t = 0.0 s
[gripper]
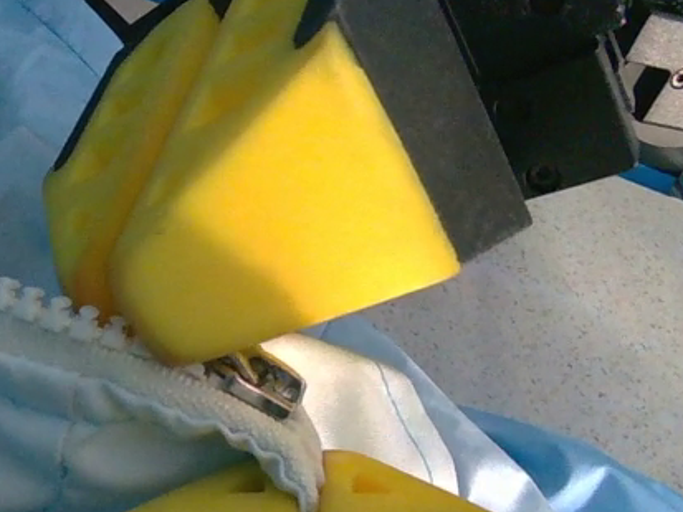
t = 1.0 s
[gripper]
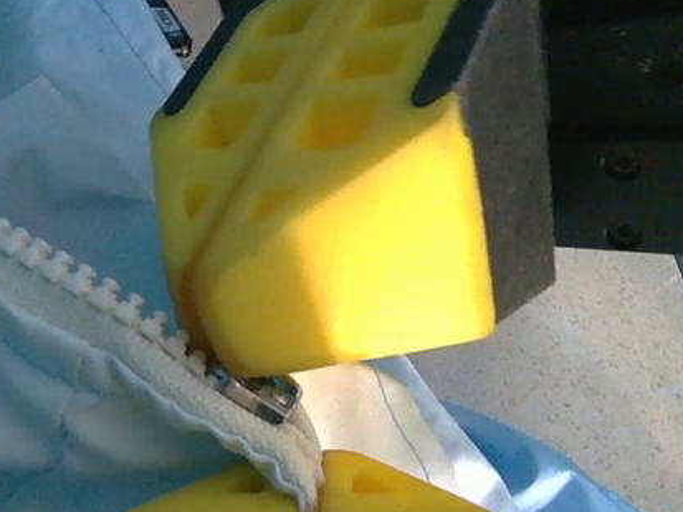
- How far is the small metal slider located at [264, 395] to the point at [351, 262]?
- 2.0 cm
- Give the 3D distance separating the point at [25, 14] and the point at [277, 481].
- approx 33.8 cm
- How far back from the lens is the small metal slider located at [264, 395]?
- 7.9 cm.
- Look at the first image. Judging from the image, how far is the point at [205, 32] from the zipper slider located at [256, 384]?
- 6.0 cm
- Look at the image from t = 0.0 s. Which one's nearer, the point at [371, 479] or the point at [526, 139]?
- The point at [371, 479].
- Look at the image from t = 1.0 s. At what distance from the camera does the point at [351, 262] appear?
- It's 7.8 cm away.
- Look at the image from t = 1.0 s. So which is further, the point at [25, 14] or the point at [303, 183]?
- The point at [25, 14] is the more distant one.
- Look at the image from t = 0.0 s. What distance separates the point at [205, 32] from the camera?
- 10.5 cm, roughly.
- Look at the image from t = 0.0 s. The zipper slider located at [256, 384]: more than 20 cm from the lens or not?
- no
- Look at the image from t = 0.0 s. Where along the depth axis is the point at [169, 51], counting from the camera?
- 10.3 cm from the camera.
